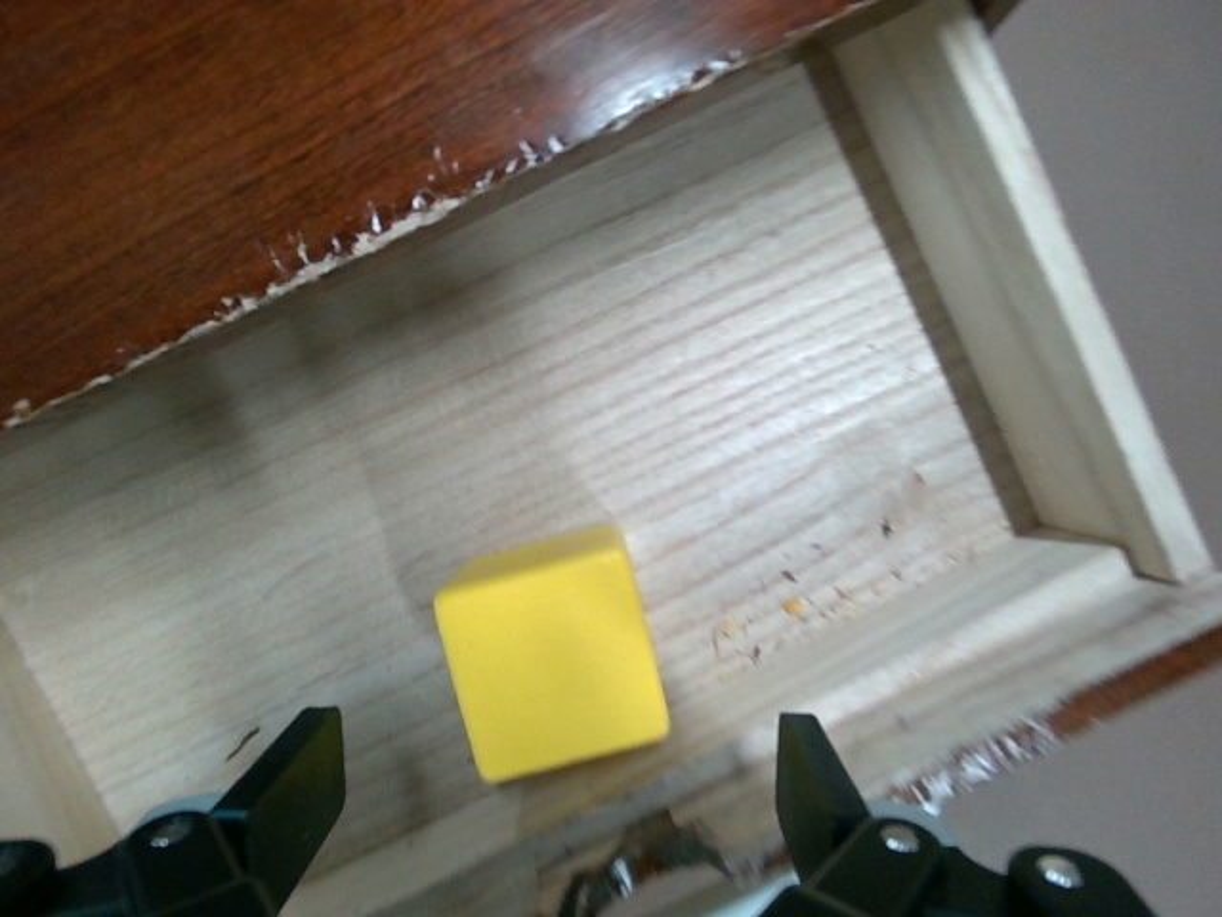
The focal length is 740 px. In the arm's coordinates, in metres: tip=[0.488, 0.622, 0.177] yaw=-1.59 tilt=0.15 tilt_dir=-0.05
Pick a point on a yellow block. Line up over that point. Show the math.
Yellow block: pixel (545, 635)
Spot straight below the gripper: (570, 709)
Error right in the picture ≈ -0.006 m
Error up in the picture ≈ 0.018 m
Picture right, in the arm's axes = (cos(yaw), sin(yaw)) = (cos(-1.59), sin(-1.59)) = (-0.019, -1.000)
Picture up, in the arm's axes = (-sin(yaw), cos(yaw)) = (1.000, -0.019)
Move = error right · picture right + error up · picture up = -0.006 · (-0.019, -1.000) + 0.018 · (1.000, -0.019) = (0.018, 0.006) m
Target = tip + move = (0.488, 0.622) + (0.018, 0.006) = (0.506, 0.628) m
Length of the move = √(0.018² + 0.006²) = 0.019 m
Lined up already (within 0.02 m)? 0.019 < 0.02, so yes
